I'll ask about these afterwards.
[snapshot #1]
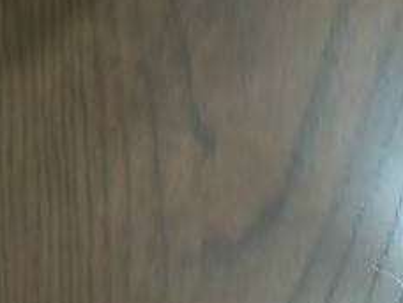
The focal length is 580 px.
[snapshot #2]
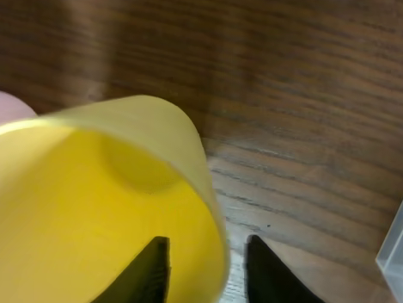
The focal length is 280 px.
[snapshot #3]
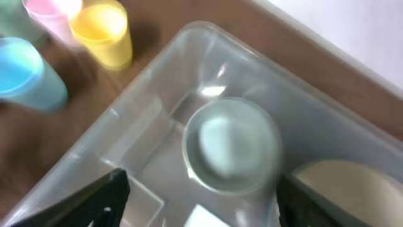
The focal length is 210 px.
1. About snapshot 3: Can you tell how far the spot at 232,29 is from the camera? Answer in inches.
15.5 inches
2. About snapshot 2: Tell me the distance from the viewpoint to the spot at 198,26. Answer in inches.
5.2 inches
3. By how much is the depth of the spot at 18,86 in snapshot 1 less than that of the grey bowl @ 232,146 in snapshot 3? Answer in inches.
2.1 inches
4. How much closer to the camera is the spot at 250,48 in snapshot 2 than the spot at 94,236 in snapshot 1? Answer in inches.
5.3 inches
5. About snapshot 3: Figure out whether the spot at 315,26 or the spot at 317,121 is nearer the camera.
the spot at 317,121
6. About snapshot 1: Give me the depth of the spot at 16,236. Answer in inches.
10.6 inches
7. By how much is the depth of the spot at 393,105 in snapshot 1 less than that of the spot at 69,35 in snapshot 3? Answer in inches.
2.2 inches
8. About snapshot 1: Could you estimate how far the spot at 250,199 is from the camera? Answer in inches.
10.2 inches
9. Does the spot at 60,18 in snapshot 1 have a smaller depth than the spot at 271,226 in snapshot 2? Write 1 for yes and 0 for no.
0
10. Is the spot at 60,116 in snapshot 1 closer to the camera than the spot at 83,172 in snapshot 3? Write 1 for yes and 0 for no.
0
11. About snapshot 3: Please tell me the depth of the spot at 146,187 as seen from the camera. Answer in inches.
11.6 inches
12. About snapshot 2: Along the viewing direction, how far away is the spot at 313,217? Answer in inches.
6.2 inches
